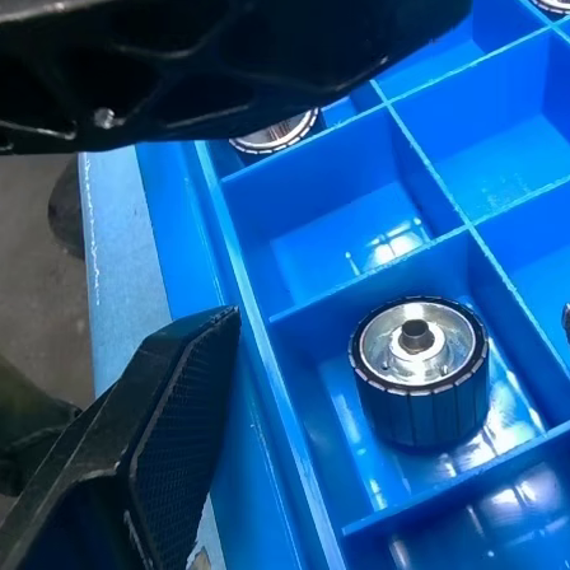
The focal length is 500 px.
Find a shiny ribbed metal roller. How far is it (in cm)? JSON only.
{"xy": [420, 350], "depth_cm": 10.6}
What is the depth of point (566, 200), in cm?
12.0
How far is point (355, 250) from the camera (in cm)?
15.0
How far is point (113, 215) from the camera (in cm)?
17.7
